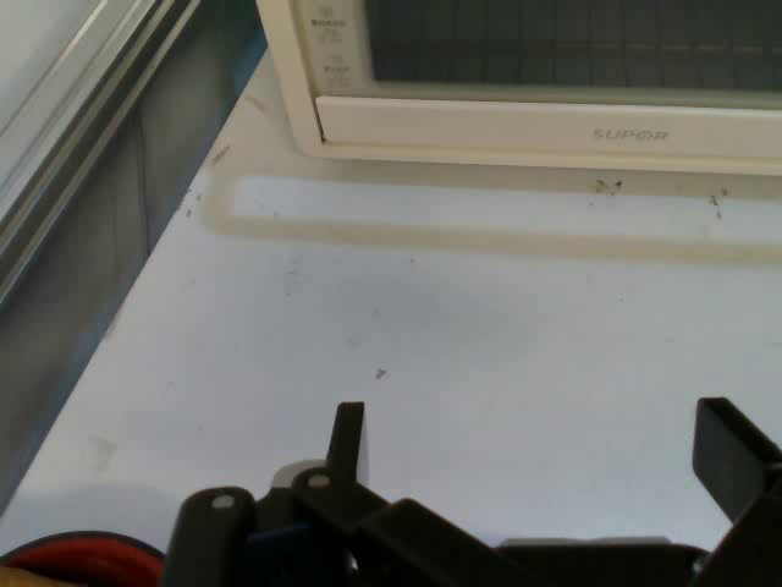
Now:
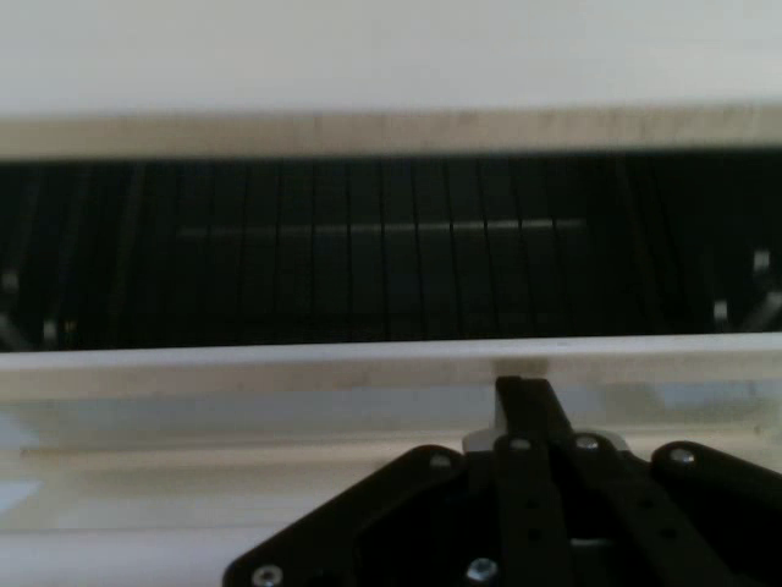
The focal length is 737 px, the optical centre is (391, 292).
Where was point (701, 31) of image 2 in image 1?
out of view
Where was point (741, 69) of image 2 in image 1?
out of view
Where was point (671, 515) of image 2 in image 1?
on the gripper
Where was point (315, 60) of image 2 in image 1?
out of view
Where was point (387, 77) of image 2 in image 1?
out of view
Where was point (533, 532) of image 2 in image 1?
on the gripper
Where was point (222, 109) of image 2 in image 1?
out of view
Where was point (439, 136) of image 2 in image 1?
out of view
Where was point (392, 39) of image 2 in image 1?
out of view
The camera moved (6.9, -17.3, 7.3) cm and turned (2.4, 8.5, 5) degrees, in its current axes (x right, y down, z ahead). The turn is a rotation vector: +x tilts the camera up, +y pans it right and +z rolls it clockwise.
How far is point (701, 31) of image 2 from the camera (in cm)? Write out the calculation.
In image 1: out of view, so can't triangulate
Depth: about 21.5 cm
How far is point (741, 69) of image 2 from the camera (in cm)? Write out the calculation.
In image 1: out of view, so can't triangulate
Depth: about 20.7 cm
